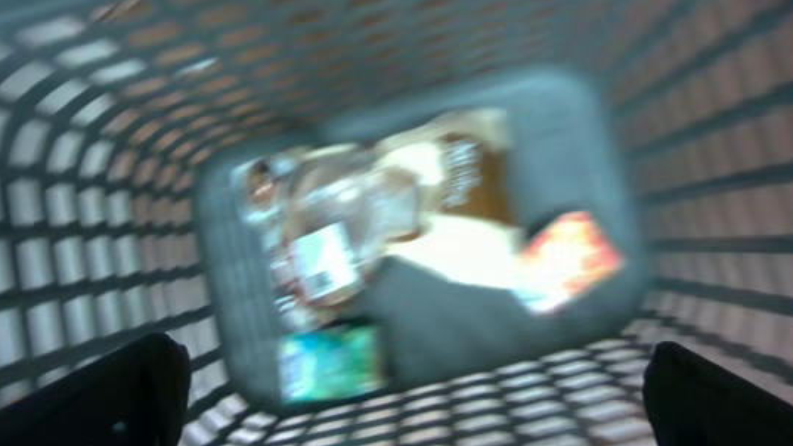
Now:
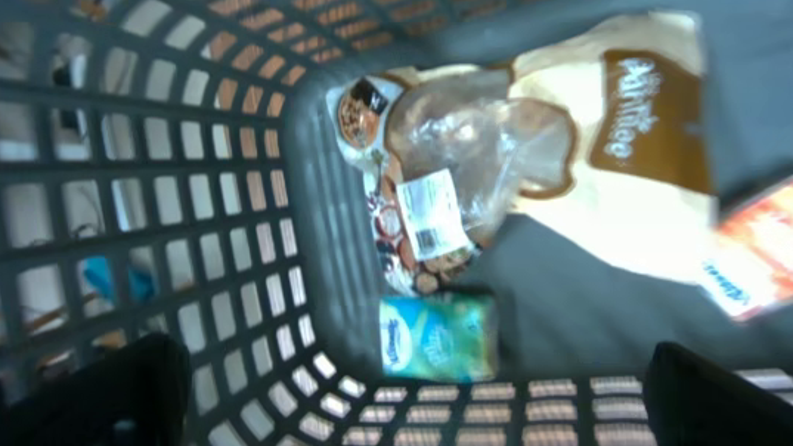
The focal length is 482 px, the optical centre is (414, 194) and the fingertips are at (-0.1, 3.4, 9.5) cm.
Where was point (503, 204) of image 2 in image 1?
[378, 247]
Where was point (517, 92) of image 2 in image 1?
[383, 164]
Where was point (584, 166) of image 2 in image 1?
[433, 213]
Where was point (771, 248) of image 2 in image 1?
[560, 263]
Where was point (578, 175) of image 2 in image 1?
[429, 220]
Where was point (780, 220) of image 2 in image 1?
[563, 243]
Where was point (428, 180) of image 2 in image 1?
[320, 233]
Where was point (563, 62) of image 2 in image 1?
[414, 142]
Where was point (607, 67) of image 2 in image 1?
[445, 145]
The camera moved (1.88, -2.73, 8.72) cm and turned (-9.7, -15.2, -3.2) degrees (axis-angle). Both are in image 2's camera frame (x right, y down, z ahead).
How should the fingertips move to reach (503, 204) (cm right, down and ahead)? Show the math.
Match in image 1: (378, 247)
Lens distortion: small
Without the rotation = (378, 247) rotated by (9.7, 15.2, 3.2) degrees = (507, 166)
Disparity in y = 166 - 204 = -38 px
Pixels from centre = 166 - 194 = -28 px
Depth = (focal length · move down - pixels from centre · move ahead) / disparity = (482 · (-2.73) - (-28) · 8.72) / (-38) = (-1315.86 - (-244.16)) / (-38) = -1071.7 / (-38) = 28.2 cm
Right of the camera = (x - centre x) · depth / focal length = (503 - 414) · 28.2 / 482 = 5.2 cm
Down from the camera = (y - centre y) · depth / focal length = (204 - 194) · 28.2 / 482 = 0.6 cm
Offset = (right, down, depth) - fingertips = (5.2, 0.6, 28.2) - (-0.1, 3.4, 9.5) = (5.3, -2.8, 18.7) cm
Between the fingers? no
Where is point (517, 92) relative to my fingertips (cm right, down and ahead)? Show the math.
Match in image 1: (383, 164)
Lens distortion: small, but there's too little parallax to triangulate reliably
Depth ≈ 27.3 cm
Right of the camera = (x - centre x) · depth / focal length = (517 - 414) · 27.3 / 482 = 5.8 cm
Down from the camera = (y - centre y) · depth / focal length = (92 - 194) · 27.3 / 482 = -5.8 cm
Offset = (right, down, depth) - fingertips = (5.8, -5.8, 27.3) - (-0.1, 3.4, 9.5) = (5.9, -9.2, 17.8) cm
Between the fingers? no
